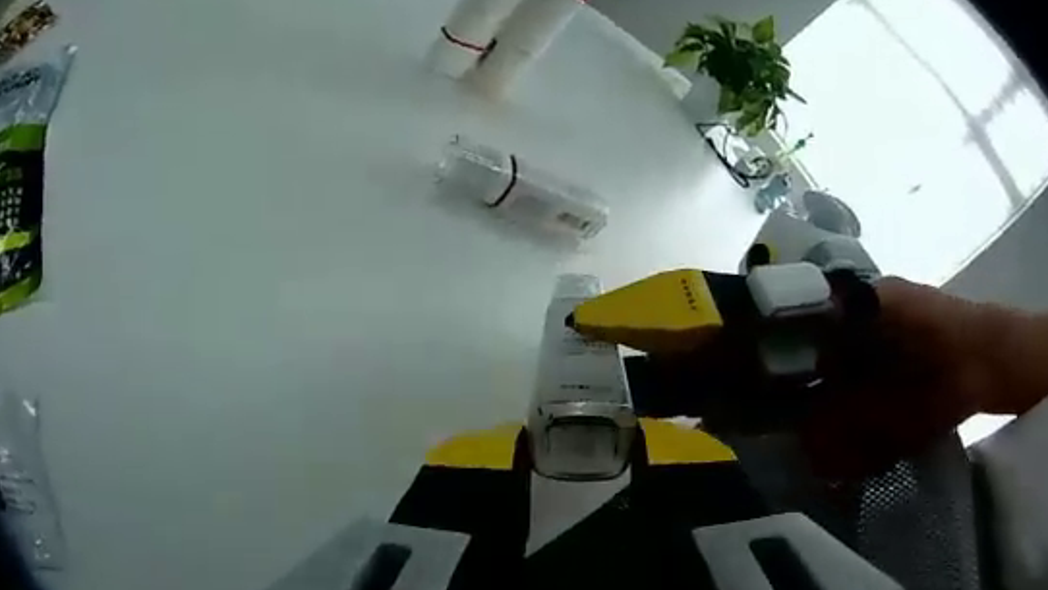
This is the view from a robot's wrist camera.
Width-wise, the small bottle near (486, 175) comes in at 3.6 centimeters.
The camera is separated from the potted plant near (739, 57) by 95.1 centimeters.
